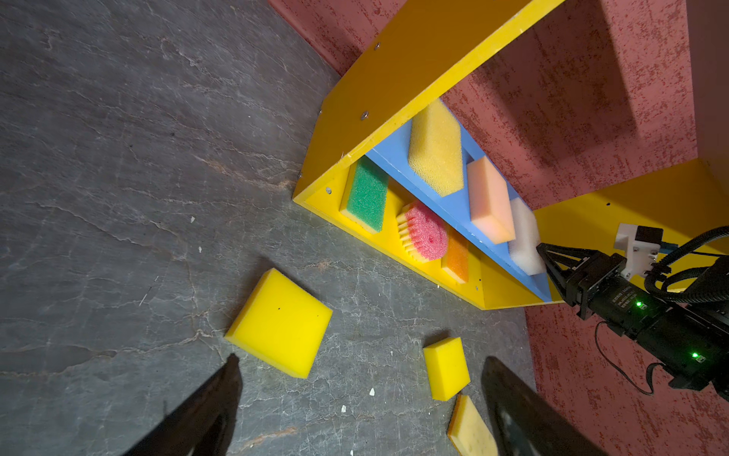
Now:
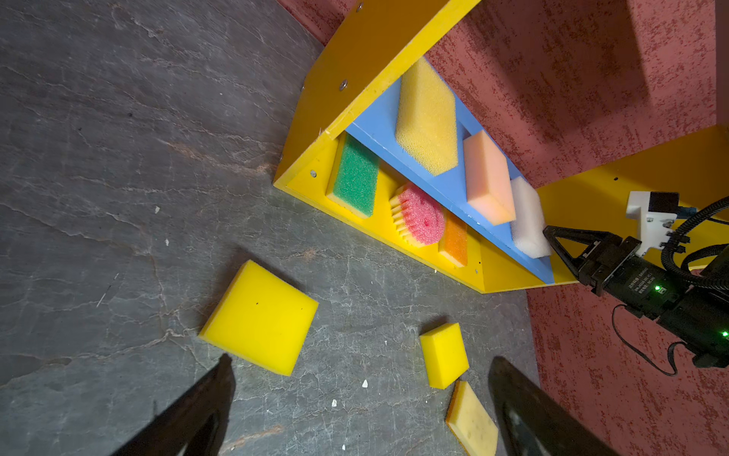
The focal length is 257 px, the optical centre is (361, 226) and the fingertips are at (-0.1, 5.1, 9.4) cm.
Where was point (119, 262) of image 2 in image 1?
[159, 266]
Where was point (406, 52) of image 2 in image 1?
[424, 94]
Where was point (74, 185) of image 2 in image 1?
[125, 195]
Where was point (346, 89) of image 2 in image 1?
[367, 119]
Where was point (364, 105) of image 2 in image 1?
[384, 134]
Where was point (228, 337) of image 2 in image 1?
[252, 339]
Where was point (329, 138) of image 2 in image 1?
[350, 160]
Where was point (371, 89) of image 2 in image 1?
[392, 122]
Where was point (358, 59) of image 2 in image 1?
[379, 94]
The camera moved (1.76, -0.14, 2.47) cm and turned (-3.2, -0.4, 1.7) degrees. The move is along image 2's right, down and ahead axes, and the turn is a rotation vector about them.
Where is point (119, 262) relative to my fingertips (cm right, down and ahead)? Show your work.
In image 1: (159, 266)
Lens distortion: small
With the camera's turn undone = (159, 266) rotated by (3.2, 0.4, -1.7) degrees = (164, 257)
Disparity in x = 164 - 119 = 45 px
Pixels from centre = 164 - 361 = -197 px
Depth = (focal length × move right - pixels from centre × move ahead) / disparity = (257 × 1.76 - (-197) × 2.47) / 45 = (452.32 - (-486.59)) / 45 = 938.91 / 45 = 20.9 cm
Right of the camera = (x - centre x) × depth / focal length = (119 - 361) × 20.9 / 257 = -19.7 cm
Down from the camera = (y - centre y) × depth / focal length = (262 - 226) × 20.9 / 257 = 2.9 cm
Offset = (right, down, depth) - fingertips = (-19.7, 2.9, 20.9) - (-0.1, 5.1, 9.4) = (-19.6, -2.2, 11.5) cm
Between the fingers? no
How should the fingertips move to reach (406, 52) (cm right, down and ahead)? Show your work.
In image 1: (424, 94)
Lens distortion: small
With the camera's turn undone = (424, 94) rotated by (3.2, 0.4, -1.7) degrees = (424, 73)
Disparity in y = 73 - 52 = 21 px
Pixels from centre = 73 - 226 = -153 px
Depth = (focal length × move down - pixels from centre × move ahead) / disparity = (257 × (-0.14) - (-153) × 2.47) / 21 = (-35.98 - (-377.91)) / 21 = 341.93 / 21 = 16.3 cm
Right of the camera ≈ 2.9 cm
Down from the camera ≈ -10.3 cm
Offset = (right, down, depth) - fingertips = (2.9, -10.3, 16.3) - (-0.1, 5.1, 9.4) = (3.0, -15.4, 6.9) cm
Between the fingers? no
